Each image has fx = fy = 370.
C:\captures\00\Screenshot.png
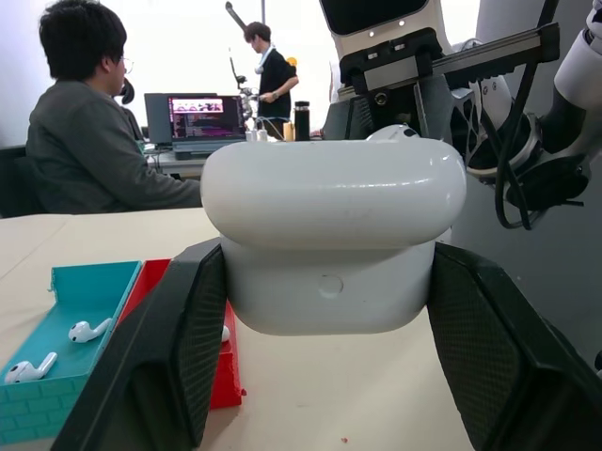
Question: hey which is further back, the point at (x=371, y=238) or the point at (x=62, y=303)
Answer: point at (x=62, y=303)

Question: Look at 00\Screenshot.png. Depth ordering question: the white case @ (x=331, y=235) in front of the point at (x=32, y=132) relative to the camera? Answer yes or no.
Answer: yes

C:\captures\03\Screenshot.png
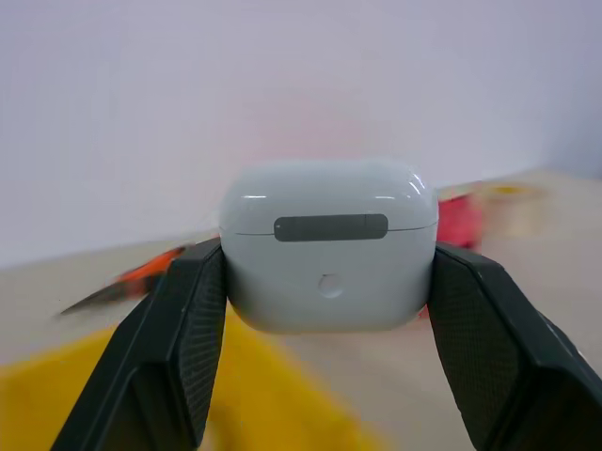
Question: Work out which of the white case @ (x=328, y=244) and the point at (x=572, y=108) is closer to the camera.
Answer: white case @ (x=328, y=244)

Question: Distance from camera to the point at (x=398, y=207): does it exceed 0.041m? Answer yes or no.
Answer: yes

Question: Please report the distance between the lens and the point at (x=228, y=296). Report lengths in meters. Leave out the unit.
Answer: 0.096

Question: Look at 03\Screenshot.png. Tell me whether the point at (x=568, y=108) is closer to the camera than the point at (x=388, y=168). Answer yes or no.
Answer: no

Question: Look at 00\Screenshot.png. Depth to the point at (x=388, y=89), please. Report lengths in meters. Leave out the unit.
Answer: 0.154

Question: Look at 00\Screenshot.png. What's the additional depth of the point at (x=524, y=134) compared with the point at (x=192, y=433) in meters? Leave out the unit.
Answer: 0.247

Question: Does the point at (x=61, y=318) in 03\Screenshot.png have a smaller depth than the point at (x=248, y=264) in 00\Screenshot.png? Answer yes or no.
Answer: no

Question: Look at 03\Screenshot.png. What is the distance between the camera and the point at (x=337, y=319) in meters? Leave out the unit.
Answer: 0.089

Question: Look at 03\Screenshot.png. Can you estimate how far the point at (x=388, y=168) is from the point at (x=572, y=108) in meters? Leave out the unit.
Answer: 0.980

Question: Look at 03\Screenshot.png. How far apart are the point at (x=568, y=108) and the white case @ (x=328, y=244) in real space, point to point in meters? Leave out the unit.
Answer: 0.984

